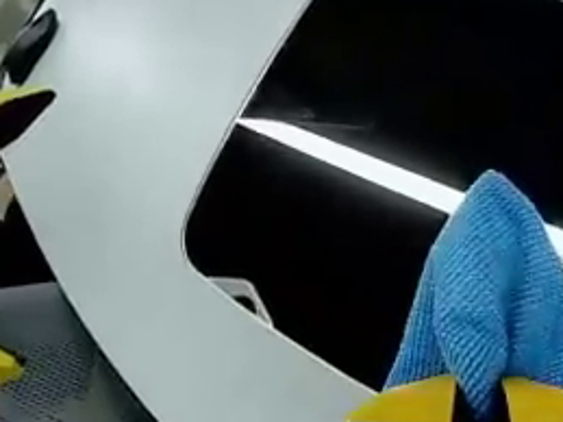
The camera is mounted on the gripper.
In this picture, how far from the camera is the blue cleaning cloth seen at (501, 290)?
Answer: 3.8 in
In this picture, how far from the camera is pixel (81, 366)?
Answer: 9.6 in
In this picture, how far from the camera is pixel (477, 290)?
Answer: 3.9 in
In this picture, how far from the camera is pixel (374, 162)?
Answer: 6.4 in
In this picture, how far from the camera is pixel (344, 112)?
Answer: 7.0 in
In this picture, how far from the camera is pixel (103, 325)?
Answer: 9.6 in
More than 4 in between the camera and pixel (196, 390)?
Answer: Yep
